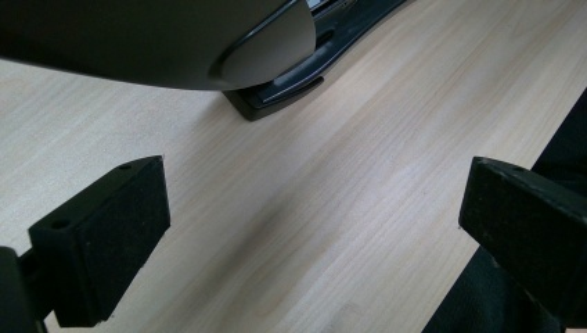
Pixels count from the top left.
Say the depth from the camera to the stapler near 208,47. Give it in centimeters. Its depth is about 7.7 cm.
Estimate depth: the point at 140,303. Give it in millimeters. Roughly 135 mm from the viewpoint.
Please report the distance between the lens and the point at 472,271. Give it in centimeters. Roughly 18.2 cm from the viewpoint.
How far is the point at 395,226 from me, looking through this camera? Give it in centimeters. I'd estimate 16.8 cm.
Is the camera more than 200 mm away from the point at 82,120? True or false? false
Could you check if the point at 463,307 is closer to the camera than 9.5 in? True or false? true
